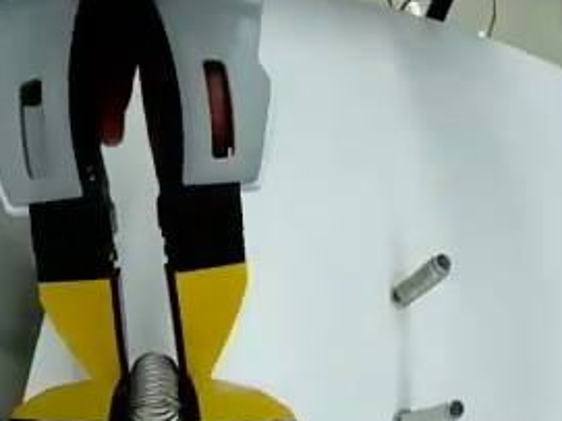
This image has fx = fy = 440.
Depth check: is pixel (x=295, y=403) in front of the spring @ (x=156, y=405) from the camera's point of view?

nope

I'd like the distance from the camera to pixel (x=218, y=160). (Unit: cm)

11.6 centimeters

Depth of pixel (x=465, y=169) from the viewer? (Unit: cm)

38.7 centimeters

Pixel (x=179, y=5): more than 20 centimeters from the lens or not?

nope

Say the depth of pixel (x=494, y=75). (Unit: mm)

495 millimeters

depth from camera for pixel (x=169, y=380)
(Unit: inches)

4.6 inches

